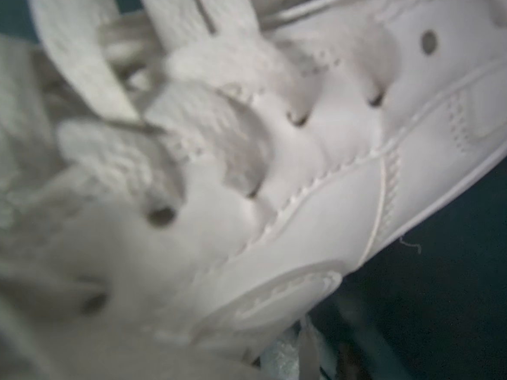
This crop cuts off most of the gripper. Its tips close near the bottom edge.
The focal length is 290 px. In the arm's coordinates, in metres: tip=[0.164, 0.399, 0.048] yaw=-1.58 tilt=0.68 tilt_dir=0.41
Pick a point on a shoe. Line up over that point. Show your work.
Shoe: at (429, 147)
Spot straight below the gripper: (328, 336)
Offset right in the picture ≈ 0.036 m
Offset up in the picture ≈ 0.056 m
Picture right, in the arm's axes = (cos(yaw), sin(yaw)) = (cos(-1.58), sin(-1.58)) = (-0.009, -1.000)
Picture up, in the arm's axes = (-sin(yaw), cos(yaw)) = (1.000, -0.009)
Move = offset right × picture right + offset up × picture up = 0.036 × (-0.009, -1.000) + 0.056 × (1.000, -0.009) = (0.056, -0.037) m
New position = tip + move = (0.164, 0.399) + (0.056, -0.037) = (0.220, 0.362) m
Distance to move = √(0.056² + (-0.037)²) = 0.067 m
Lined up before the move (within 0.02 m)? 0.067 ≥ 0.02, so no
